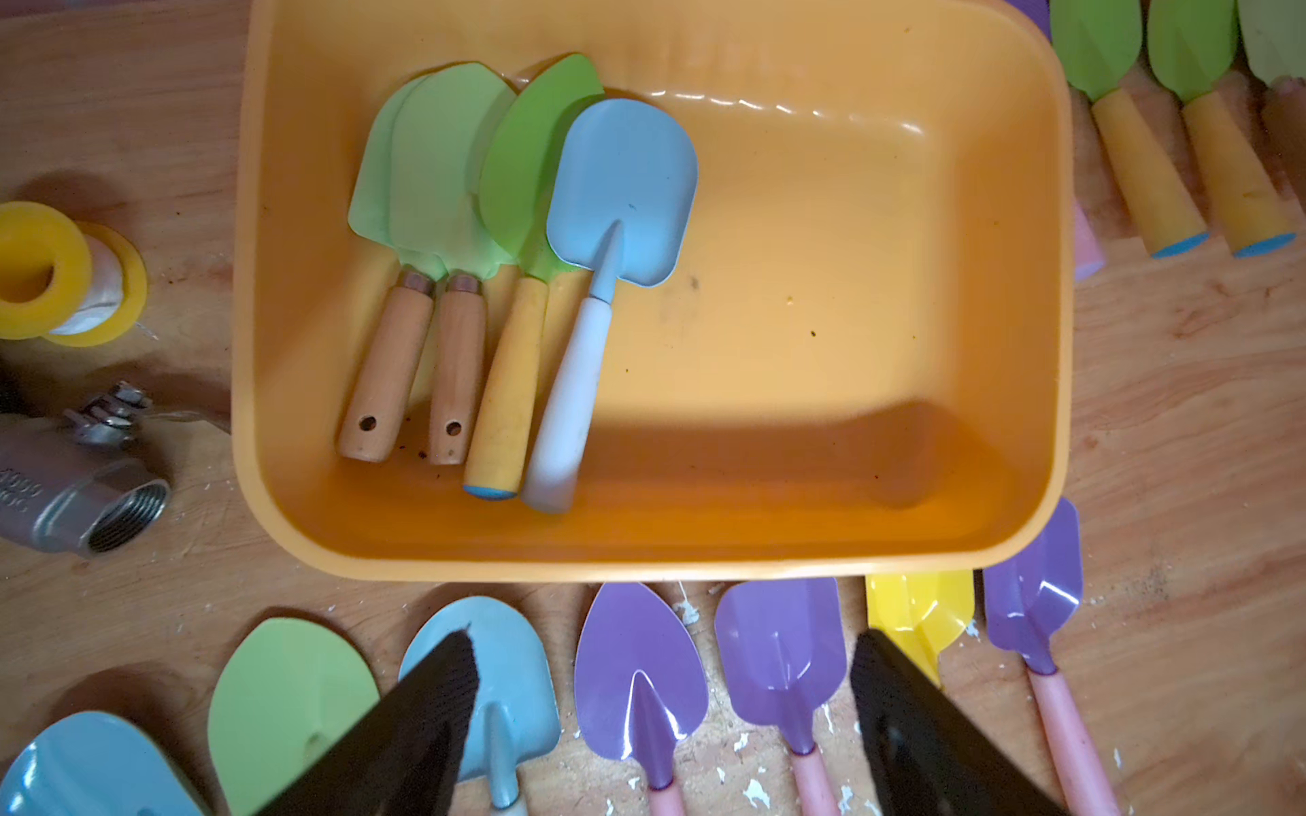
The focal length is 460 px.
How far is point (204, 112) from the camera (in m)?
0.23
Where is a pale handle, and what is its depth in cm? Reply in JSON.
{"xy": [568, 412], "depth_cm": 22.7}
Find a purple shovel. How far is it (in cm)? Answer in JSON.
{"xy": [641, 684], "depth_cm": 25.0}
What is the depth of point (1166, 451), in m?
0.30
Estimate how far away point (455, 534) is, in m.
0.20
